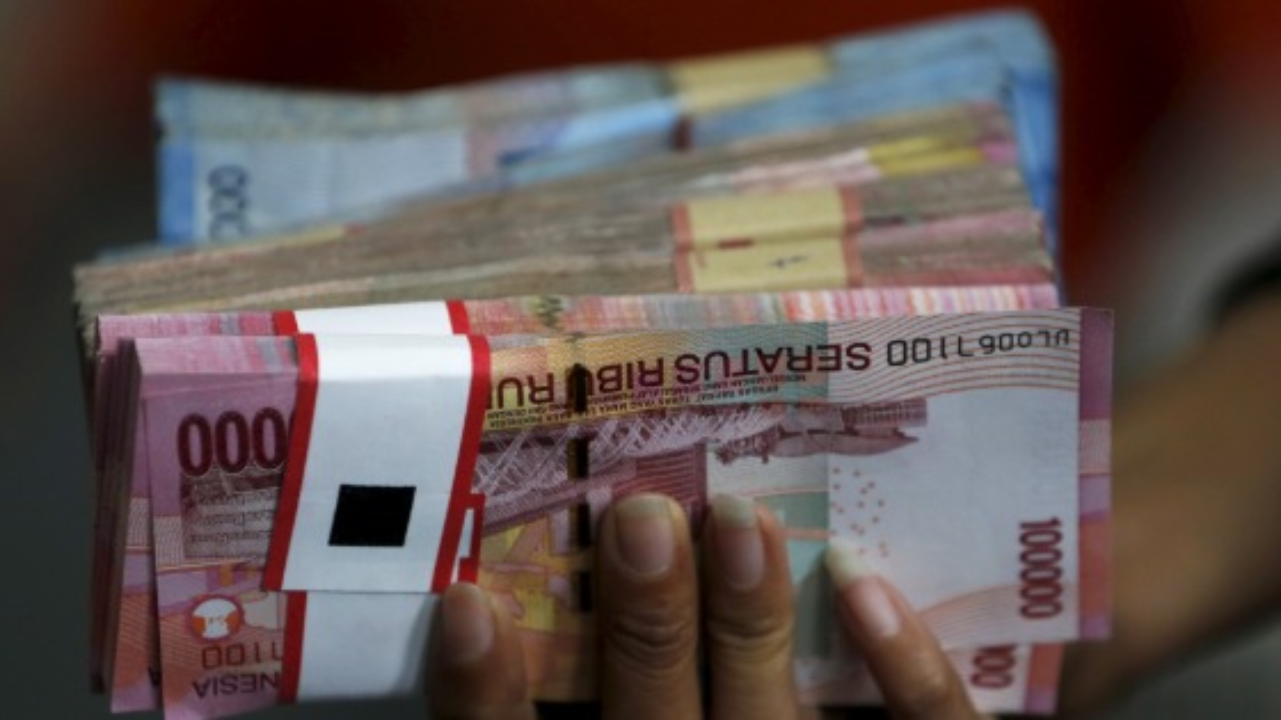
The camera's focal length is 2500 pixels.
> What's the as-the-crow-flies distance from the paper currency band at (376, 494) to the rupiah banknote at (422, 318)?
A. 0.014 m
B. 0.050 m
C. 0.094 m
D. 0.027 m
D.
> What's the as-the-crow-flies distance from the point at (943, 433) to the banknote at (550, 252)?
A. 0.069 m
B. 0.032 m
A.
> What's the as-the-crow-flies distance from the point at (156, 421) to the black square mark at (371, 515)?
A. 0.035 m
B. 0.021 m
A.
